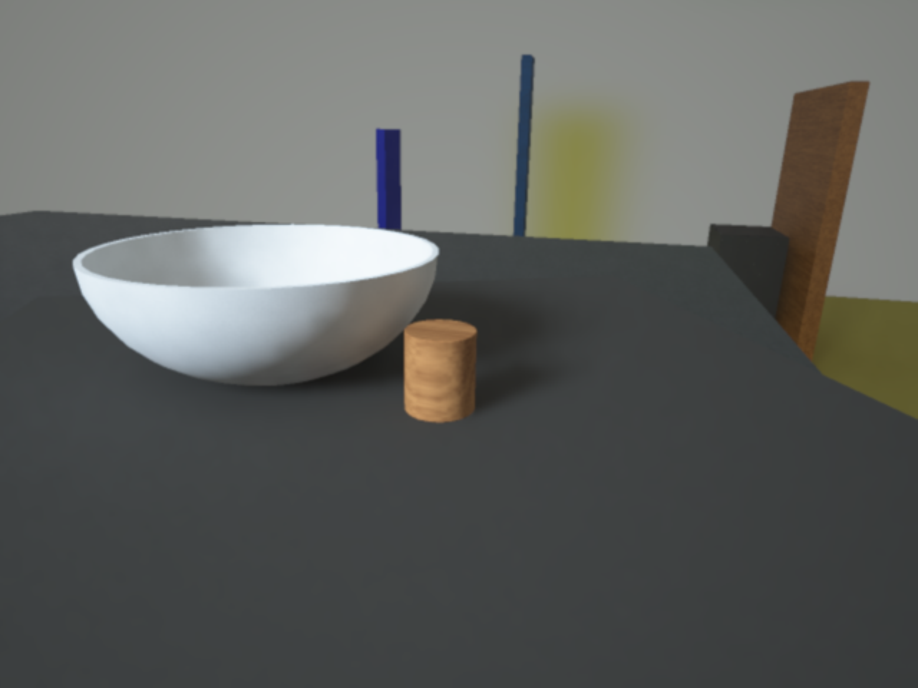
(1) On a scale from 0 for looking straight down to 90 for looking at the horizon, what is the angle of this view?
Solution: 71°
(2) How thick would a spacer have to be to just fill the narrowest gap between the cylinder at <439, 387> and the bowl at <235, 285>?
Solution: 1 centimeter
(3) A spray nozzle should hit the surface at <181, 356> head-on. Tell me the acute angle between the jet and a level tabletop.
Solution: 36°
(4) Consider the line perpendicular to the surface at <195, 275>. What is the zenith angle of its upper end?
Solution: 60°
